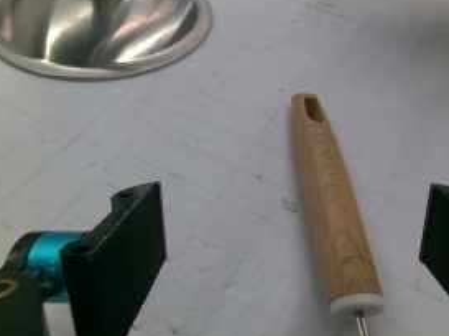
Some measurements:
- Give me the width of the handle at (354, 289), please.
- 2.0 centimeters
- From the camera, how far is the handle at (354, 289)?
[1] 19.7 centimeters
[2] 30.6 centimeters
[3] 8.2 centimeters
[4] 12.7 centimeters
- 4
